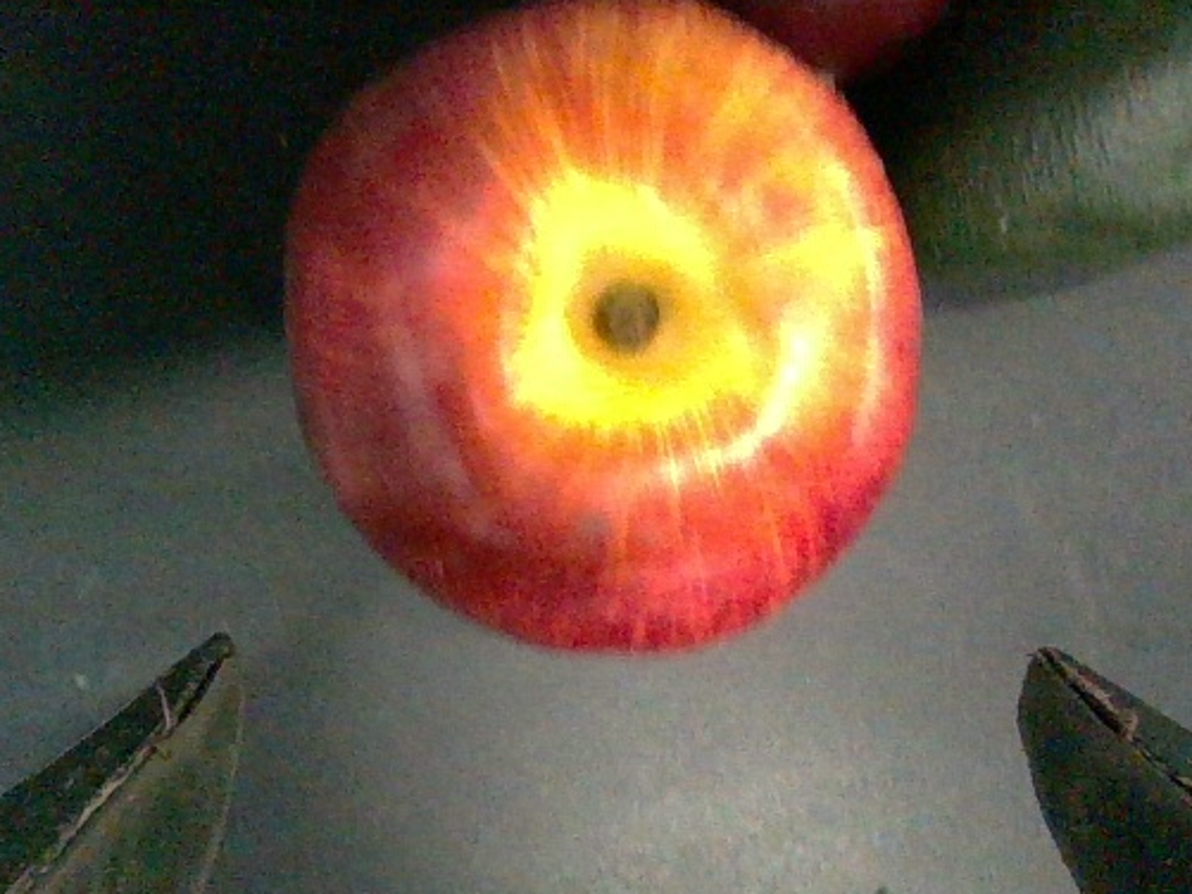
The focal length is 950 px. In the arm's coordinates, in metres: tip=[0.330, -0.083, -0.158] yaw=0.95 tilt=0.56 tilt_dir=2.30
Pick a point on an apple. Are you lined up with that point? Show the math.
Apple: pixel (607, 305)
Going straight down, the gripper lands at: (567, 621)
Offset right in the picture ≈ -0.006 m (measured in the arm's xy plane; from this camera angle, the point appears right of the landing spot)
Offset up in the picture ≈ 0.036 m
Picture right, in the arm's axes = (cos(yaw), sin(yaw)) = (cos(0.95), sin(0.95)) = (0.582, 0.813)
Picture up, in the arm's axes = (-sin(yaw), cos(yaw)) = (-0.813, 0.582)
Move = offset right * picture right + offset up * picture up = -0.006 * (0.582, 0.813) + 0.036 * (-0.813, 0.582) = (-0.033, 0.016) m
Target = tip + move = (0.330, -0.083) + (-0.033, 0.016) = (0.297, -0.067) m
Length of the move = sqrt((-0.033)^2 + 0.016^2) = 0.037 m
Lined up (within 0.02 m)? 0.037 >= 0.02, so no
